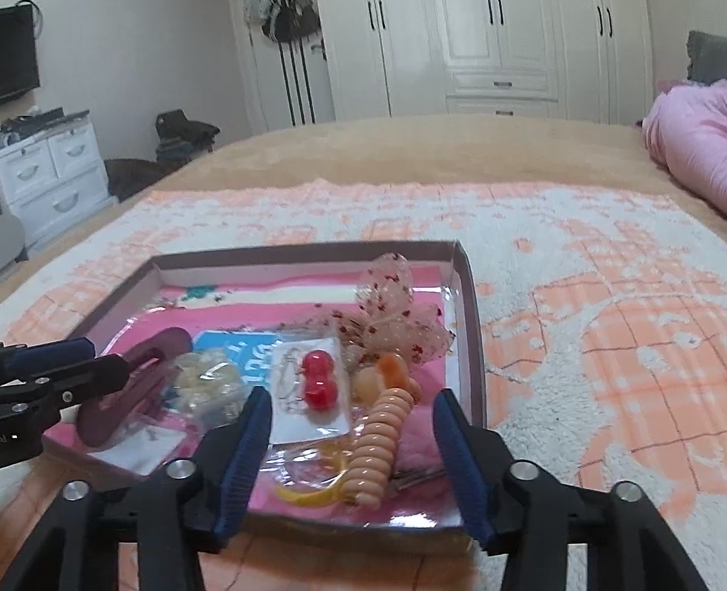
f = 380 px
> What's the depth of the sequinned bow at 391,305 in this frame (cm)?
22.3 centimetres or so.
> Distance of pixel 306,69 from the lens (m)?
Somewhere near 2.757 metres.
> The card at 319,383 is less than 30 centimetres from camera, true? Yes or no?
yes
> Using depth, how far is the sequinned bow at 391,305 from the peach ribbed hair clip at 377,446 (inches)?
Roughly 3.7 inches in a straight line.
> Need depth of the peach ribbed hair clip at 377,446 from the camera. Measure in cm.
The peach ribbed hair clip at 377,446 sits about 14.8 centimetres away.
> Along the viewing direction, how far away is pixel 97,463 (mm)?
It's roughly 138 millimetres from the lens.
